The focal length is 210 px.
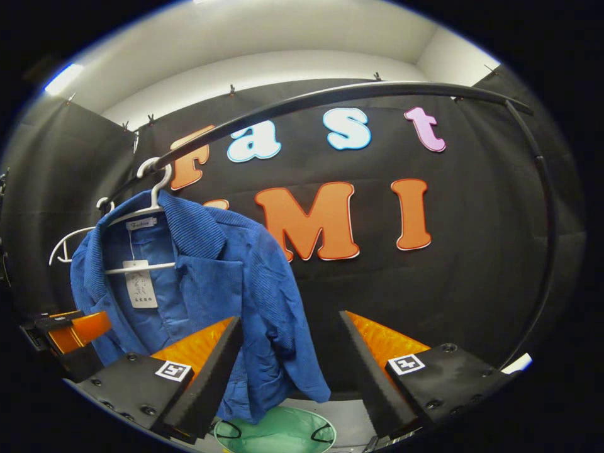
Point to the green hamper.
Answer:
(275, 435)

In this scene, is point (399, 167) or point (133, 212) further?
point (399, 167)

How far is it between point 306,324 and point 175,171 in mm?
884

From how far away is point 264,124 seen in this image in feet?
2.538

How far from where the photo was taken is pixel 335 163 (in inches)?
28.73

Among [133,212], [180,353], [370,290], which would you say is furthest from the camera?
[370,290]

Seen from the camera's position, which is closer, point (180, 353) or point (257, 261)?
point (180, 353)

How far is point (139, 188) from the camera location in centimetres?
70.6

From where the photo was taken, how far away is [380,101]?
75.5cm

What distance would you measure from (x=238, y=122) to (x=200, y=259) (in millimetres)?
215

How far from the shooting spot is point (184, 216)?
0.839 feet

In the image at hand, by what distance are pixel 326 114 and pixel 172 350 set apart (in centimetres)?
95.5

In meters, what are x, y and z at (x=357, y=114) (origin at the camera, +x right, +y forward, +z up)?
(0.261, 0.751, 0.565)

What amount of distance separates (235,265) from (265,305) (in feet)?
0.301

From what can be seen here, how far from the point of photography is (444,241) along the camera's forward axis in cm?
66.7

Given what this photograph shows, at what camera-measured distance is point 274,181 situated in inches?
28.96

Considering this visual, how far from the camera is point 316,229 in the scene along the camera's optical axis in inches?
27.85

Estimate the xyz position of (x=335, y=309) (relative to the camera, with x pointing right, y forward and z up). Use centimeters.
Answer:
(13.0, 67.9, -34.3)
